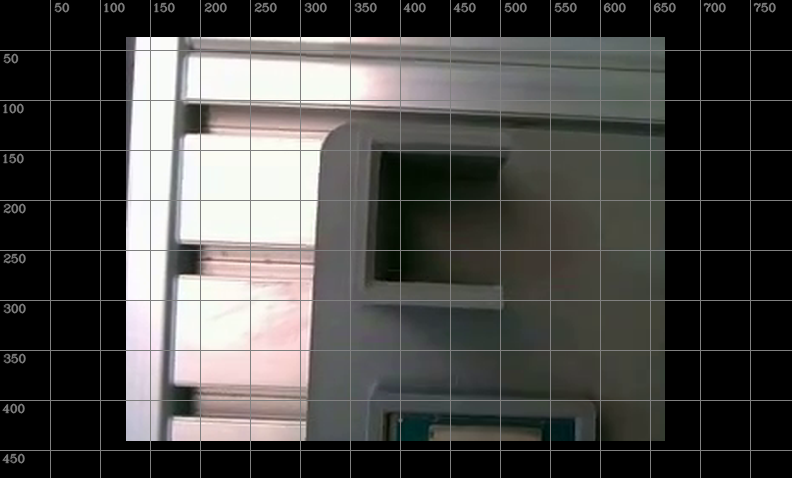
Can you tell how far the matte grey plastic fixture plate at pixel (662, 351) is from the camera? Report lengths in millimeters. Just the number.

179

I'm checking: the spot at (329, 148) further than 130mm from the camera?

Yes.

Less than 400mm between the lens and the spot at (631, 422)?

Yes.

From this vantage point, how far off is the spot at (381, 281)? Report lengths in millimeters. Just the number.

146

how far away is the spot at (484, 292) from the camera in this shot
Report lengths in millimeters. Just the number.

144

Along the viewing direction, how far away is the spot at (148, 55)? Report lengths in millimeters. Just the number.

197

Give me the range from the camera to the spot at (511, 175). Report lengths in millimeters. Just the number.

184

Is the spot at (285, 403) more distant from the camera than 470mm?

No.

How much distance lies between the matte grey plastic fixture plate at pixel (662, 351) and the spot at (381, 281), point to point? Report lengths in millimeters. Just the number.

85

